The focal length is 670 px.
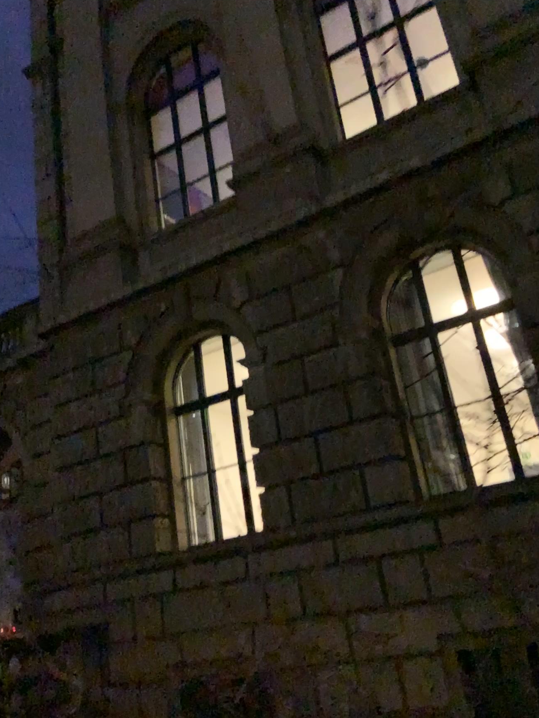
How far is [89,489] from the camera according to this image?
1.06 metres

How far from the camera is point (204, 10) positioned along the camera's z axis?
0.87 metres

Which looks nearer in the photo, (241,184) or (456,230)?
(456,230)

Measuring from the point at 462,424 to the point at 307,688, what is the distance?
93cm

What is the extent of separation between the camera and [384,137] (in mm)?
807

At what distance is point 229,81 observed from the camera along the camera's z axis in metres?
0.87

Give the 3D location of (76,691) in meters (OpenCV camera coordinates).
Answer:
(-0.35, 0.60, 1.22)

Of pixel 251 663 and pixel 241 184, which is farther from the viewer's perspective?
pixel 251 663

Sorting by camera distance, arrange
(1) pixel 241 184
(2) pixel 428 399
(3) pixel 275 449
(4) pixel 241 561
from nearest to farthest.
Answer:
(1) pixel 241 184 < (2) pixel 428 399 < (3) pixel 275 449 < (4) pixel 241 561

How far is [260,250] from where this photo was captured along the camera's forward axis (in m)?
0.92

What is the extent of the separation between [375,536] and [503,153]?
675mm

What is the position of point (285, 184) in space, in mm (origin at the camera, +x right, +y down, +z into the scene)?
(20, -222, 843)

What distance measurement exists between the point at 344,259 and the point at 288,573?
54 cm

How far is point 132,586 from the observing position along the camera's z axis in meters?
1.23

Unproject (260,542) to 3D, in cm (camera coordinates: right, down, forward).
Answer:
(-2, 33, 121)

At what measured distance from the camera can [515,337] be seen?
1660 mm

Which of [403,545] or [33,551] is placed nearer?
[403,545]

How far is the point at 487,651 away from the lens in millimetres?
1671

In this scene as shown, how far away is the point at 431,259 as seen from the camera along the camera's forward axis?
809 mm

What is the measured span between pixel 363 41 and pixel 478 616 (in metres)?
1.30

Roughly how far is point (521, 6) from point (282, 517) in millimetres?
861

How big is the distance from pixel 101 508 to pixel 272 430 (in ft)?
0.99

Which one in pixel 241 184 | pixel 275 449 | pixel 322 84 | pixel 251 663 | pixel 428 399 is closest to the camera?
pixel 322 84
